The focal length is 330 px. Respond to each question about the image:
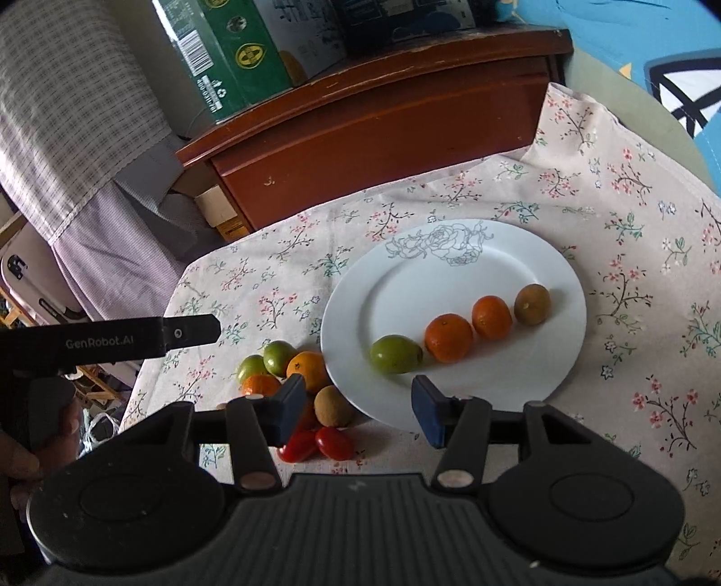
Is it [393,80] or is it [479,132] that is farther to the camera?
[479,132]

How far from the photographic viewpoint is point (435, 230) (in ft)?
1.02

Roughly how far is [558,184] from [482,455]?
1.145ft

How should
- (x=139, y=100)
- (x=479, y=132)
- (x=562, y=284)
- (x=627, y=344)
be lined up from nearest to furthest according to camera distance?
(x=627, y=344)
(x=562, y=284)
(x=479, y=132)
(x=139, y=100)

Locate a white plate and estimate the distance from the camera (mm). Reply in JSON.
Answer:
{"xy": [450, 270], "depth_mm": 281}

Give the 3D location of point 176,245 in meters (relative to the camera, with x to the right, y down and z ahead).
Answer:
(-0.348, -0.112, 0.582)

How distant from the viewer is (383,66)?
0.920 ft

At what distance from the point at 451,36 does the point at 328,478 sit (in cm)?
46.7

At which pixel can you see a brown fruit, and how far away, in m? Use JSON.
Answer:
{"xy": [532, 304], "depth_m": 0.203}

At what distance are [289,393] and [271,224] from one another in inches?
15.10

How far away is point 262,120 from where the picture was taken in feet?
1.07

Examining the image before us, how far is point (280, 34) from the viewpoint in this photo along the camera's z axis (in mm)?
274

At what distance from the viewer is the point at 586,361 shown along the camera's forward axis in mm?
182

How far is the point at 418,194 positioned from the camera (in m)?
0.38

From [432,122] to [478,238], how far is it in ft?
0.52

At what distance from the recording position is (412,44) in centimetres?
33.2

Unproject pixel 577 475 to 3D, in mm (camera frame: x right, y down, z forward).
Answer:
(45, 35, 50)

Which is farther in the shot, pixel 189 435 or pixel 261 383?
pixel 261 383

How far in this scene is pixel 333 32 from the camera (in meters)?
0.43

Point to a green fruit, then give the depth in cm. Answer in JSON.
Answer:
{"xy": [395, 354], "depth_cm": 21.8}
